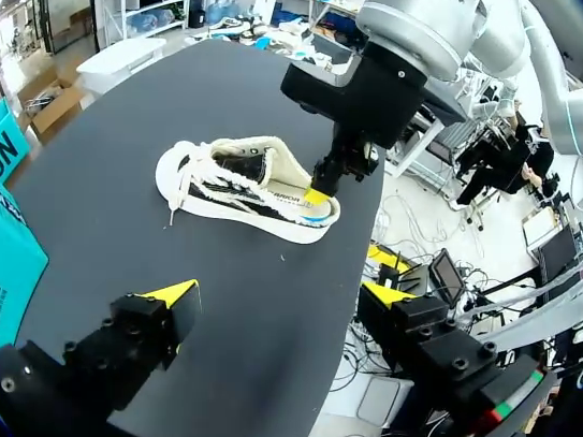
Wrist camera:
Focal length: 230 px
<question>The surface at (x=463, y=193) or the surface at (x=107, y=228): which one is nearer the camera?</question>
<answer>the surface at (x=107, y=228)</answer>
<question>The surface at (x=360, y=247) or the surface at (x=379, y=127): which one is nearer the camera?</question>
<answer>the surface at (x=379, y=127)</answer>
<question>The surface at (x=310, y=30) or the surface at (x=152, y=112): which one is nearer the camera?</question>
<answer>the surface at (x=152, y=112)</answer>
